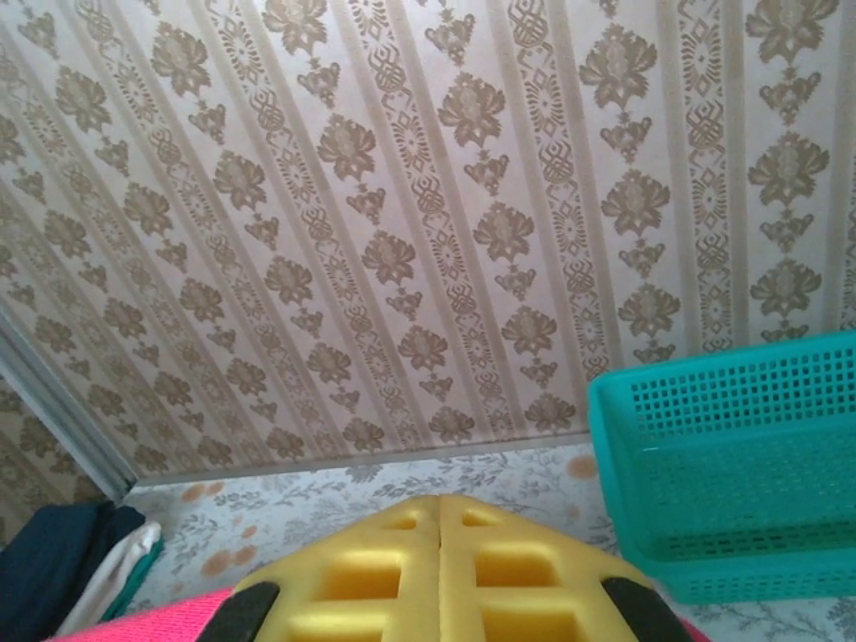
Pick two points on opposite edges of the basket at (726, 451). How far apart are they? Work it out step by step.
Physical size ≈ 25.0 cm
Opposite edges: (721, 354), (735, 601)
Apparent size = √((735 − 721)² + (601 − 354)²) = 247 px
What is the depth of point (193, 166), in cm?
60.9
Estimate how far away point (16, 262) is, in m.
0.734
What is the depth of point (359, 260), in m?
0.639
